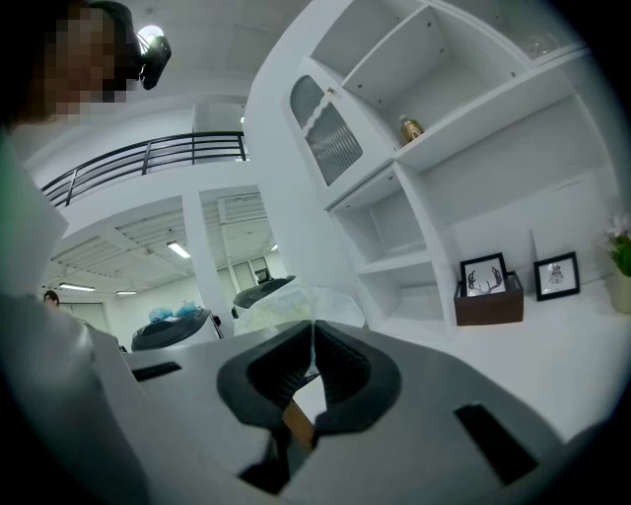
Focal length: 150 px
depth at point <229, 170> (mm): 1721
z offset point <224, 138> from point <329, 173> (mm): 1537
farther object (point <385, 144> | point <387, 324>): point <387, 324>
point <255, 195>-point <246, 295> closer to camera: point <246, 295>
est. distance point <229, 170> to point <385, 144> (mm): 2135
